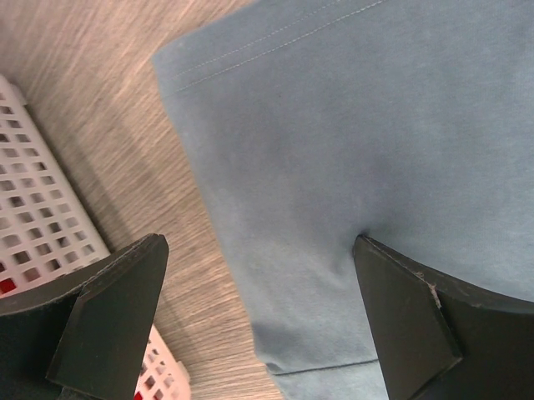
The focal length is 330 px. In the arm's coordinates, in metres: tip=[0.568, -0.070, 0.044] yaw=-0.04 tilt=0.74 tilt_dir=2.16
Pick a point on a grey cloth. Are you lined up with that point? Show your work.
Grey cloth: at (332, 121)
Where the gripper would land if lowered vertically: (282, 225)
Offset right in the image ~ 0.023 m
Offset up in the image ~ 0.053 m
Image right, in the arm's axes = (cos(yaw), sin(yaw)) = (cos(-0.04), sin(-0.04)) = (0.999, -0.040)
Image up, in the arm's axes = (-sin(yaw), cos(yaw)) = (0.040, 0.999)
Move = offset right * image right + offset up * image up = 0.023 * (0.999, -0.040) + 0.053 * (0.040, 0.999) = (0.025, 0.052) m
New position = tip + move = (0.568, -0.070) + (0.025, 0.052) = (0.593, -0.018) m
Distance to move = sqrt(0.025**2 + 0.052**2) = 0.058 m
Lined up (within 0.02 m)? 0.058 >= 0.02, so no
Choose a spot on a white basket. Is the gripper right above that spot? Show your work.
White basket: at (51, 239)
Where the gripper would land if lowered vertically: (282, 225)
Offset right in the image ~ -0.130 m
Offset up in the image ~ -0.018 m
Image right, in the arm's axes = (cos(yaw), sin(yaw)) = (cos(-0.04), sin(-0.04)) = (0.999, -0.040)
Image up, in the arm's axes = (-sin(yaw), cos(yaw)) = (0.040, 0.999)
Move = offset right * image right + offset up * image up = -0.130 * (0.999, -0.040) + (-0.018) * (0.040, 0.999) = (-0.131, -0.013) m
New position = tip + move = (0.568, -0.070) + (-0.131, -0.013) = (0.437, -0.083) m
Distance to move = sqrt((-0.131)**2 + (-0.013)**2) = 0.132 m
Lined up (within 0.02 m)? 0.132 >= 0.02, so no
